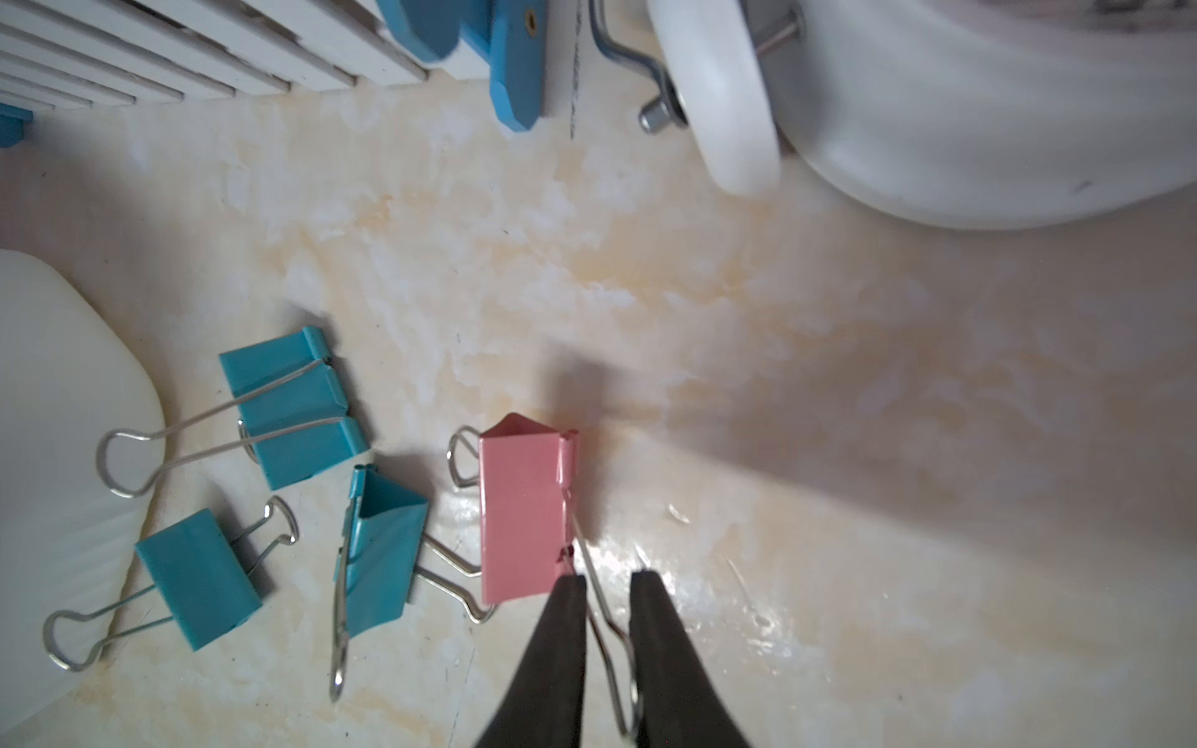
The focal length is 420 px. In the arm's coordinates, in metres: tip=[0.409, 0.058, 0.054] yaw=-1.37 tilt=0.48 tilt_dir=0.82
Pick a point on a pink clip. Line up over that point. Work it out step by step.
Pink clip: pixel (521, 512)
Going straight down, the gripper lands at: (642, 526)
Offset right in the image ≈ -0.032 m
Offset up in the image ≈ 0.010 m
Image right, in the arm's axes = (cos(yaw), sin(yaw)) = (cos(-1.37), sin(-1.37)) = (0.199, -0.980)
Image up, in the arm's axes = (-sin(yaw), cos(yaw)) = (0.980, 0.199)
Move = offset right × image right + offset up × image up = -0.032 × (0.199, -0.980) + 0.010 × (0.980, 0.199) = (0.003, 0.033) m
Goal = tip + move = (0.409, 0.058) + (0.003, 0.033) = (0.412, 0.091) m
Length of the move = √(0.003² + 0.033²) = 0.033 m
Lined up already (within 0.02 m)? 0.033 ≥ 0.02, so no
